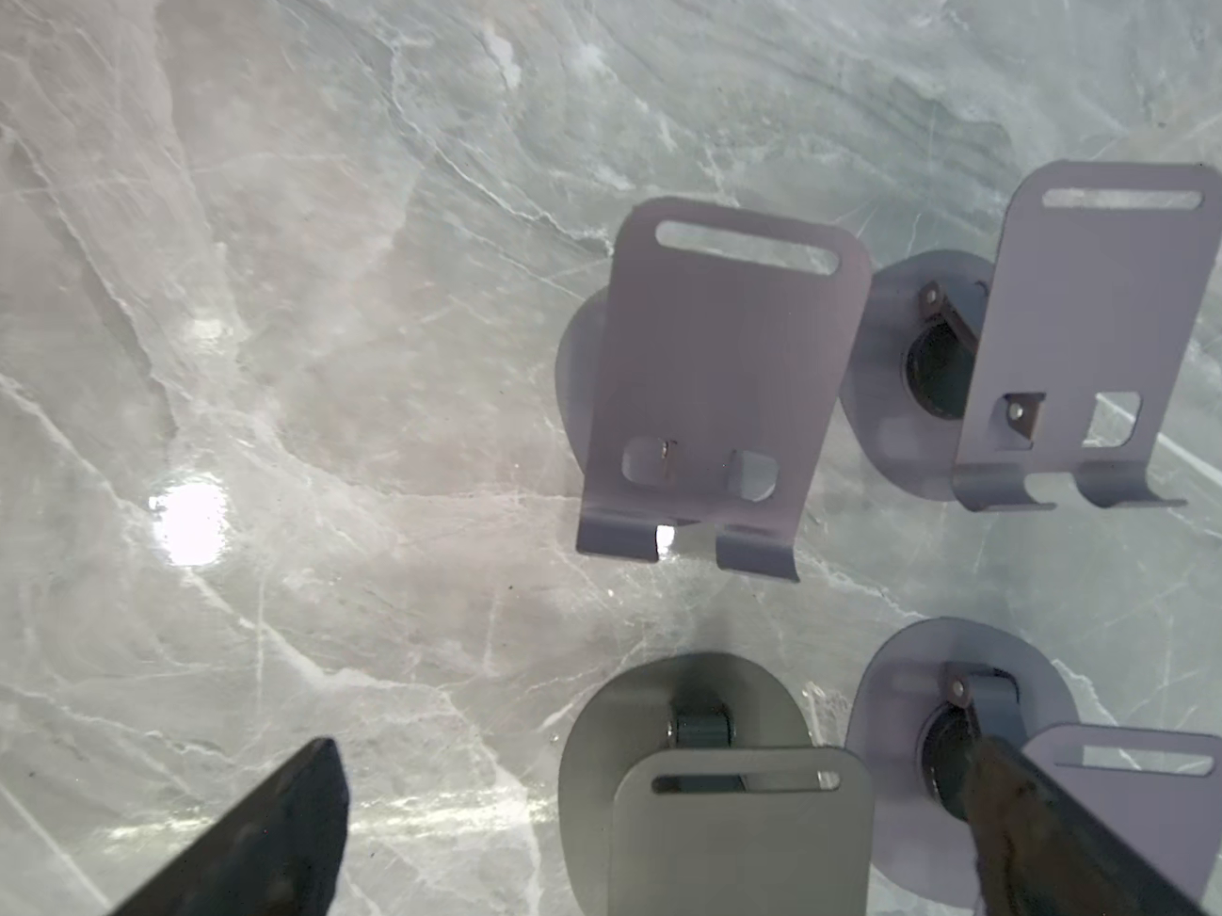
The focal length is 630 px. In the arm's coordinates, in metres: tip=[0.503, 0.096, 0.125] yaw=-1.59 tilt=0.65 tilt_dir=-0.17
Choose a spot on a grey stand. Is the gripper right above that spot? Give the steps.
Grey stand: pixel (736, 837)
Where the gripper would land: (621, 642)
Error right in the image ≈ 0.023 m
Error up in the image ≈ -0.029 m
Image right, in the arm's axes = (cos(yaw), sin(yaw)) = (cos(-1.59), sin(-1.59)) = (-0.019, -1.000)
Image up, in the arm's axes = (-sin(yaw), cos(yaw)) = (1.000, -0.019)
Move = error right × image right + error up × image up = 0.023 × (-0.019, -1.000) + (-0.029) × (1.000, -0.019) = (-0.029, -0.022) m
Target = tip + move = (0.503, 0.096) + (-0.029, -0.022) = (0.474, 0.074) m
Distance to move = √((-0.029)² + (-0.022)²) = 0.036 m
Lined up (within 0.02 m)? 0.036 ≥ 0.02, so no
